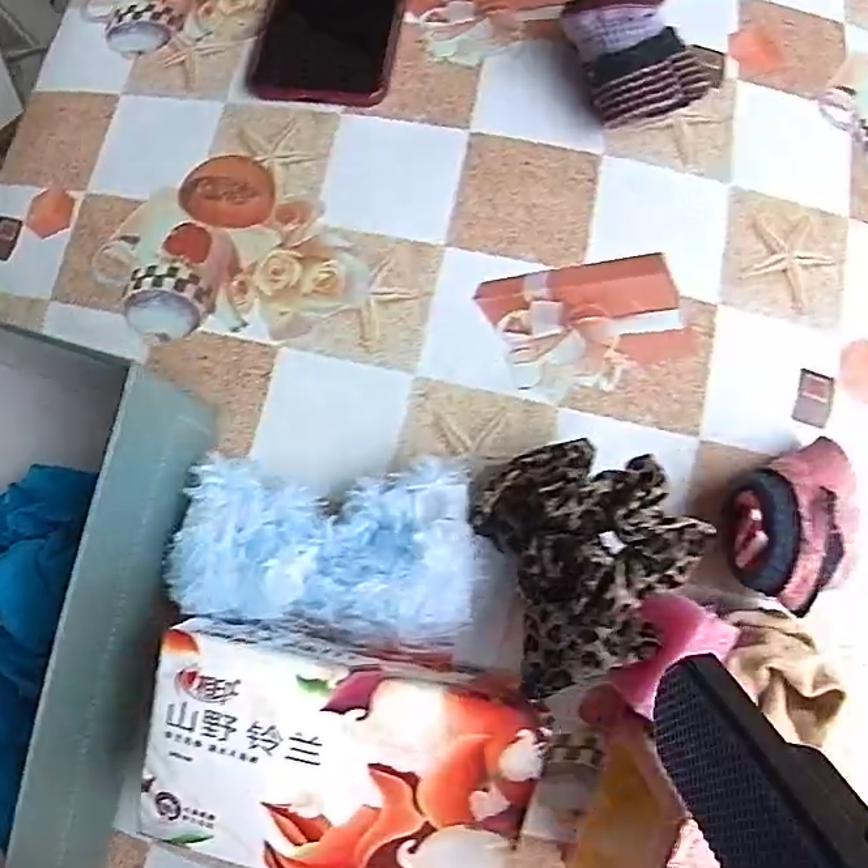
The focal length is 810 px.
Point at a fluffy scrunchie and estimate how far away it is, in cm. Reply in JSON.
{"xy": [322, 544], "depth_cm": 32.9}
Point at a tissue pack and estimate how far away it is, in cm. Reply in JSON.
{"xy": [347, 778], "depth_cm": 28.1}
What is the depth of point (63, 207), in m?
0.423
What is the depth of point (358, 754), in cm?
28.1
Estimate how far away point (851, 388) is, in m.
0.317
